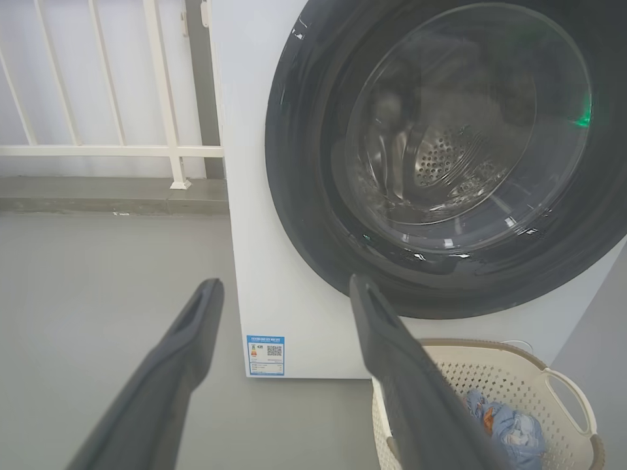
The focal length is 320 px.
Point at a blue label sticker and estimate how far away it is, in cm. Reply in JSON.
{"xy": [265, 346], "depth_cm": 56.8}
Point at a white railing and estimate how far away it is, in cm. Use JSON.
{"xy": [187, 151], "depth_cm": 130.0}
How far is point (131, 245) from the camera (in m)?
1.083
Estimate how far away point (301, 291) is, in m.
0.505
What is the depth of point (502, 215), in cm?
46.7
